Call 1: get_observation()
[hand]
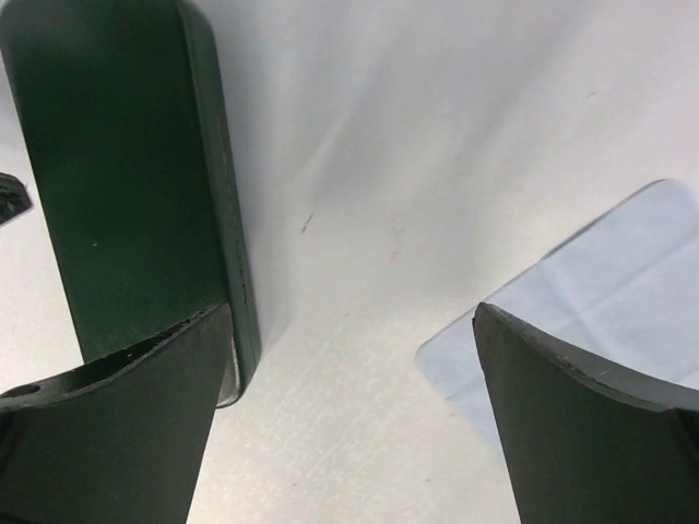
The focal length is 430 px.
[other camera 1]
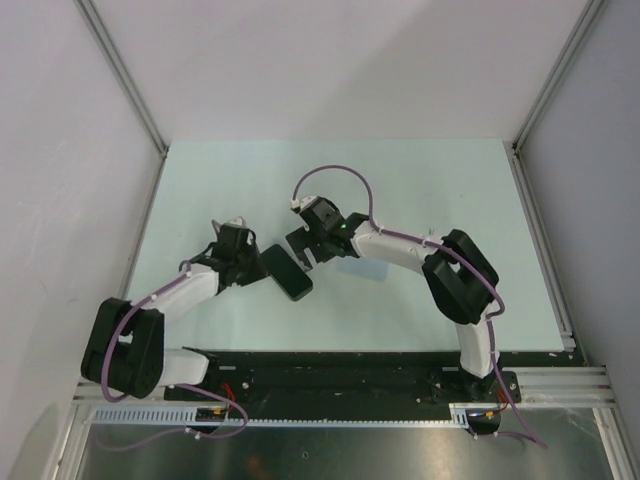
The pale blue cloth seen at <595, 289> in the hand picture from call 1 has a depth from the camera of 186 mm.
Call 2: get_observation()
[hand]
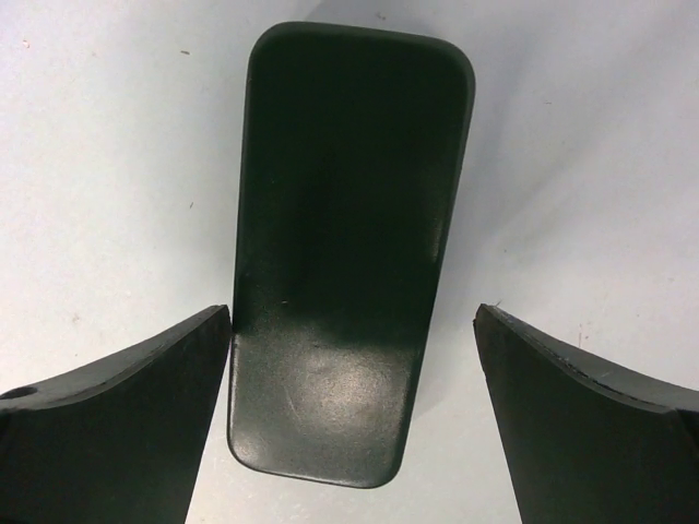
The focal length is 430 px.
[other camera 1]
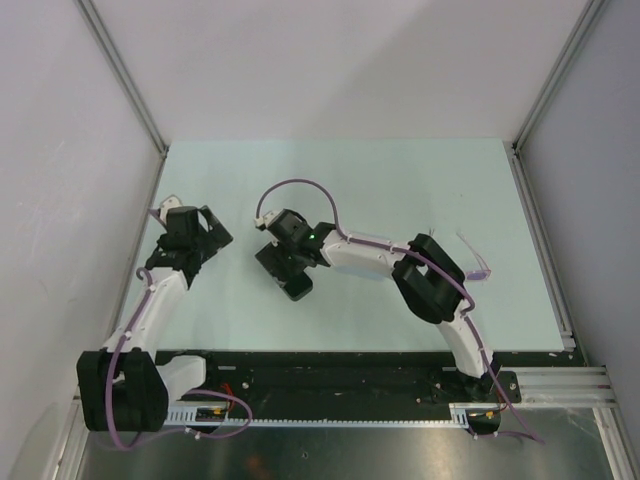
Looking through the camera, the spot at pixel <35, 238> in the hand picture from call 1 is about 197 mm away.
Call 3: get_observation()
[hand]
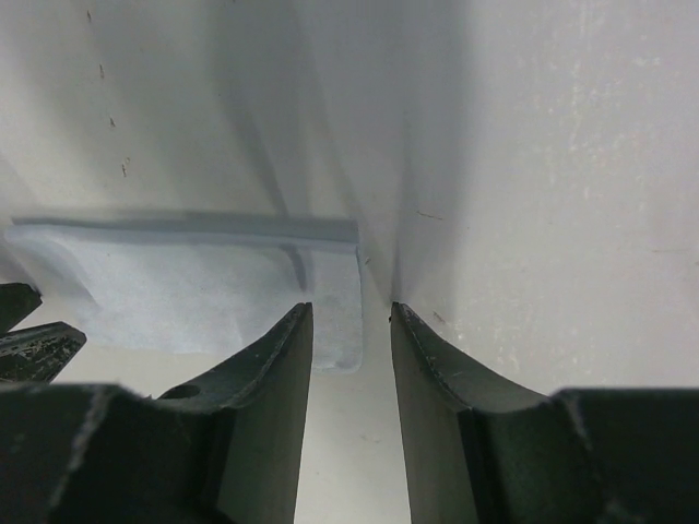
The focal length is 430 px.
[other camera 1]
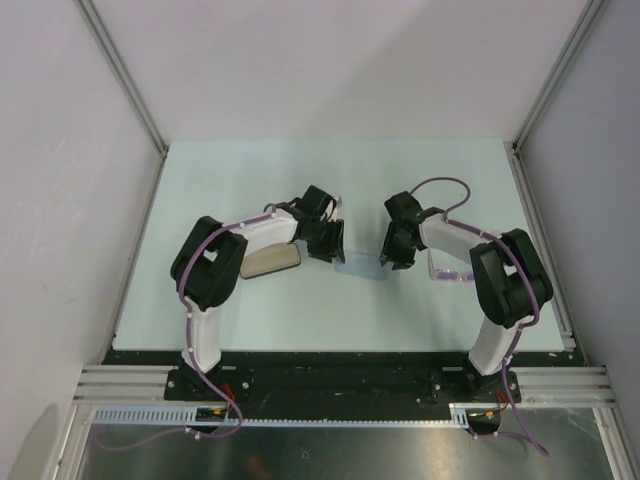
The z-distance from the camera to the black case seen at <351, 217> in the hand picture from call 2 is 141 mm.
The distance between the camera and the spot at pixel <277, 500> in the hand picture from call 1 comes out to 229 mm.
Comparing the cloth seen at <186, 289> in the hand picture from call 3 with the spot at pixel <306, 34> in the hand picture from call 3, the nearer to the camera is the spot at pixel <306, 34> in the hand picture from call 3.
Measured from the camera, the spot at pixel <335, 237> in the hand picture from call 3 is 141 mm away.
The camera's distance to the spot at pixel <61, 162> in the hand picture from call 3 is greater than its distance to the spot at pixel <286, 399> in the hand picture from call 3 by 54 mm.
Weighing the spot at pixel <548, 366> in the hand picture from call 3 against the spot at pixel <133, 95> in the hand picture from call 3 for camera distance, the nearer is the spot at pixel <133, 95> in the hand picture from call 3.
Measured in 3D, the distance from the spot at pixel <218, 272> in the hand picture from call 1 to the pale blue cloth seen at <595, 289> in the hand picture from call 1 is 160 mm.
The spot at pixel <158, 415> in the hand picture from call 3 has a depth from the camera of 41 mm.
